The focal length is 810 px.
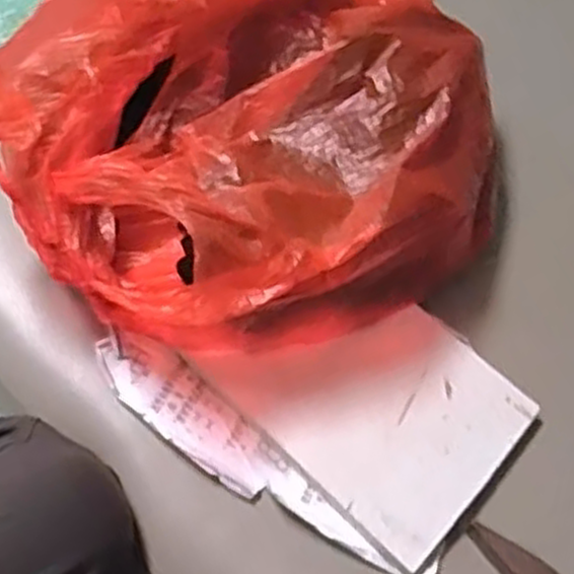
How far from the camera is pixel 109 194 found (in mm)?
534

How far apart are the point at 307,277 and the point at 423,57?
213 millimetres

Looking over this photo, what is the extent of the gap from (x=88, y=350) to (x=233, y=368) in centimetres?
11.1

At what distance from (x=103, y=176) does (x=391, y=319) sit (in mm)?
248

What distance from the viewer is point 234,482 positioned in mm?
570

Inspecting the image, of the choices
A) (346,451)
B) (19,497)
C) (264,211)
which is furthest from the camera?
(346,451)

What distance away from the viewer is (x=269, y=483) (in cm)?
57.4

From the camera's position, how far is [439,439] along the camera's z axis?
0.604m

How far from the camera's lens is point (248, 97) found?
62.2cm

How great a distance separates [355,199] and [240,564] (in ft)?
0.851

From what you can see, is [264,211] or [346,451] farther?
[346,451]

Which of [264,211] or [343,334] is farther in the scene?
[343,334]

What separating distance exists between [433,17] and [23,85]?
0.337 m

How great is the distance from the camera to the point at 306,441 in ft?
1.934

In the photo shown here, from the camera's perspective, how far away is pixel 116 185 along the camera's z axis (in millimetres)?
531

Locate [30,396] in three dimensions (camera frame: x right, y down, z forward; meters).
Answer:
(-0.194, 0.083, 0.611)

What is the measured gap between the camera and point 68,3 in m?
0.608

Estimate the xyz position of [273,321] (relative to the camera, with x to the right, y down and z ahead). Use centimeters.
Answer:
(-1.1, 2.6, 61.3)

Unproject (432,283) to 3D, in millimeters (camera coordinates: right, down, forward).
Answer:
(114, -4, 648)

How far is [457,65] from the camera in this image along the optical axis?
0.639 m

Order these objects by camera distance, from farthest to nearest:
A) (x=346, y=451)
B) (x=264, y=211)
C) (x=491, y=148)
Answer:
1. (x=491, y=148)
2. (x=346, y=451)
3. (x=264, y=211)

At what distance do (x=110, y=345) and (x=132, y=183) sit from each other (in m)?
0.141
